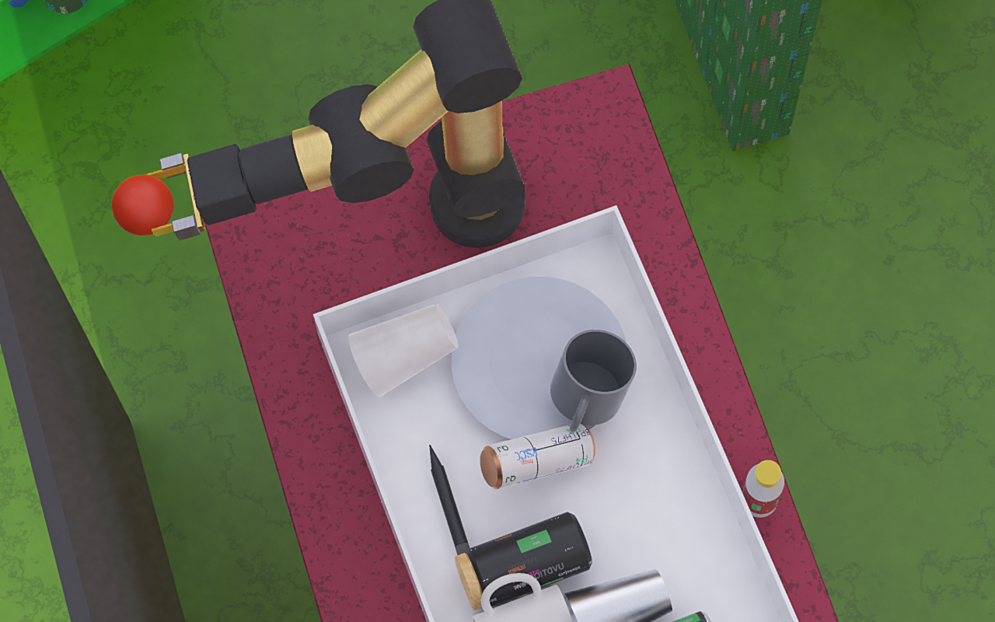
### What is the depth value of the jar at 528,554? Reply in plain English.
The picture puts the jar at 528,554 at a depth of 273 cm.

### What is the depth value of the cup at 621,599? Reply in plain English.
The picture puts the cup at 621,599 at a depth of 271 cm.

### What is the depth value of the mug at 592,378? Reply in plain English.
The picture puts the mug at 592,378 at a depth of 285 cm.

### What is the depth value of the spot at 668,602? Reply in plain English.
The picture puts the spot at 668,602 at a depth of 272 cm.

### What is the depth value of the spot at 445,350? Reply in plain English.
The picture puts the spot at 445,350 at a depth of 282 cm.

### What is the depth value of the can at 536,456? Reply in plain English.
The picture puts the can at 536,456 at a depth of 276 cm.

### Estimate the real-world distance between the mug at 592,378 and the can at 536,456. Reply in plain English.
The vector from the mug at 592,378 to the can at 536,456 has a length of 15 cm.

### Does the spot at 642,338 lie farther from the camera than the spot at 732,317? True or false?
False

